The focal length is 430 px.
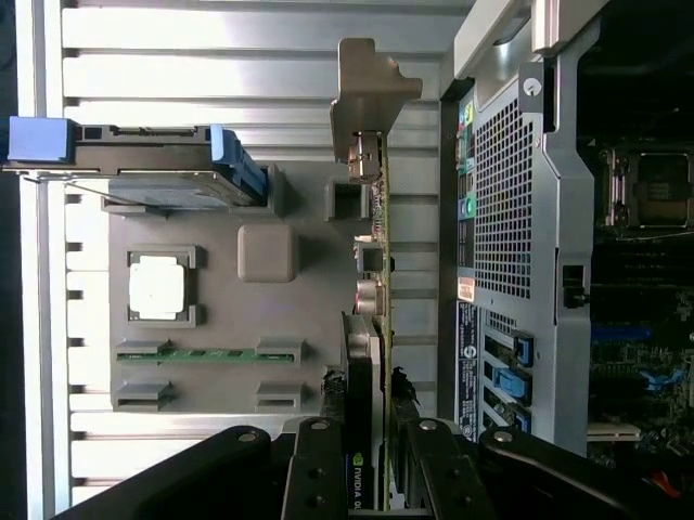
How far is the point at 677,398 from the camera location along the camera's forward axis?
35.2 cm

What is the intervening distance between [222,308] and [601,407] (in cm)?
32.3

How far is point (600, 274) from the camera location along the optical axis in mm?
344

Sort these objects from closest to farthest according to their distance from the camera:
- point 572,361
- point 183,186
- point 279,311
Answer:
1. point 572,361
2. point 183,186
3. point 279,311

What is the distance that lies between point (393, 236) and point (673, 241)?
0.752 feet

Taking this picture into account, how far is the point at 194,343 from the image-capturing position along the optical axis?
35.1 cm

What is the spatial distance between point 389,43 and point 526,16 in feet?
0.496

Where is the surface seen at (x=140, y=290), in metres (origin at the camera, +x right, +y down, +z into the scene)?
(-0.161, 0.020, 0.332)

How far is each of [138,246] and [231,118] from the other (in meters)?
0.129

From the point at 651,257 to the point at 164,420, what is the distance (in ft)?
1.399

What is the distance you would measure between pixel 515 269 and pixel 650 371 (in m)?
0.210

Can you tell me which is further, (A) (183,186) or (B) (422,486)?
(A) (183,186)

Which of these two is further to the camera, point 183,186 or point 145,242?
point 145,242

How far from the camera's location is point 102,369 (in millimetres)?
357

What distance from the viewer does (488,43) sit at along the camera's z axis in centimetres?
25.2

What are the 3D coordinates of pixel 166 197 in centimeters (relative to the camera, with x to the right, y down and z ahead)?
(-11.7, -4.4, 27.8)

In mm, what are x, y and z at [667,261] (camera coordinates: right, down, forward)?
(263, -3, 346)

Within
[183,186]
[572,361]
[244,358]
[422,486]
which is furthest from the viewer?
[244,358]

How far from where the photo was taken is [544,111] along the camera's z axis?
0.207 meters

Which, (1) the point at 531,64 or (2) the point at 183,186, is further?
(2) the point at 183,186

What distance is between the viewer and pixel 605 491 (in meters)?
0.080

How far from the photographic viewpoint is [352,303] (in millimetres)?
356

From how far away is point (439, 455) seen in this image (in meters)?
0.092
